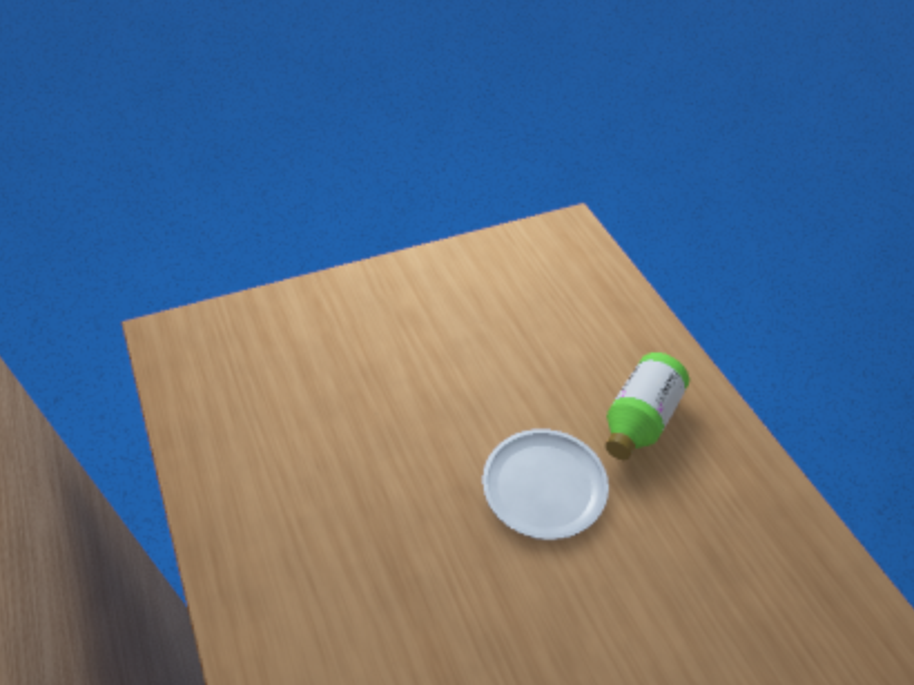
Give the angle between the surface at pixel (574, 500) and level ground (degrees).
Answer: 0°
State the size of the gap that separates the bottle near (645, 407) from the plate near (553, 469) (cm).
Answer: 1.3 cm
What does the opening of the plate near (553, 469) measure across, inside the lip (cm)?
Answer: 12.6 cm
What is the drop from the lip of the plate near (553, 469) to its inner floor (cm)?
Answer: 0.9 cm
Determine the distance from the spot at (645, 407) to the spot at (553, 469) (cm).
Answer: 12.1 cm
